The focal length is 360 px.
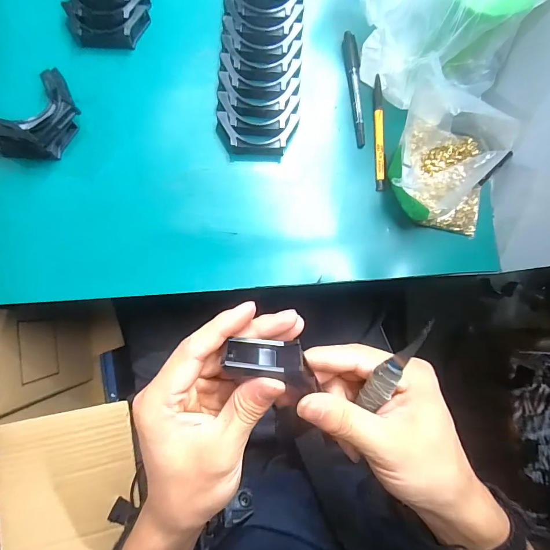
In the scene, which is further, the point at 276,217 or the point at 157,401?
the point at 276,217

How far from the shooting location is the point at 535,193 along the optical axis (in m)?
0.360

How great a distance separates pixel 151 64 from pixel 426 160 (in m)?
0.344

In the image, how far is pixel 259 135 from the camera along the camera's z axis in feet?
1.306

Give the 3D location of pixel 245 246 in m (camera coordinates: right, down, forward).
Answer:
(-0.034, -0.033, 0.408)

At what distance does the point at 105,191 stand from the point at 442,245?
1.296 ft

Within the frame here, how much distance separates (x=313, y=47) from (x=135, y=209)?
29.1cm

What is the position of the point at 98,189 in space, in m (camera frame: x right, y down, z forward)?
(-0.201, -0.098, 0.405)

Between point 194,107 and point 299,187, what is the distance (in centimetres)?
15.3

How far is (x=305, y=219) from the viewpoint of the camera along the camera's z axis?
0.417 meters

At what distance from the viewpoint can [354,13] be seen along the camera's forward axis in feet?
1.401

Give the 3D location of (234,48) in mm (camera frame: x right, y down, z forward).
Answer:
(-46, -258, 406)

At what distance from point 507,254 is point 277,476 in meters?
0.368

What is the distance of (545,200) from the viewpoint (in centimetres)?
34.9

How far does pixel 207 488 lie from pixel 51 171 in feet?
1.226

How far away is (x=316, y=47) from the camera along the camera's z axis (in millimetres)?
436

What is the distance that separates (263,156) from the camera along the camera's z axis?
41.1 cm

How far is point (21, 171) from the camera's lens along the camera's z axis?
15.46 inches

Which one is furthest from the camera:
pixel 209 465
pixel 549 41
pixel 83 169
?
pixel 83 169

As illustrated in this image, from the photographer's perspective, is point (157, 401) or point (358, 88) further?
point (358, 88)

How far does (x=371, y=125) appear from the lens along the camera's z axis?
422mm

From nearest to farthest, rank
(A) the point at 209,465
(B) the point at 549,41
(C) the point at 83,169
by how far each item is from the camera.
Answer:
(A) the point at 209,465, (B) the point at 549,41, (C) the point at 83,169
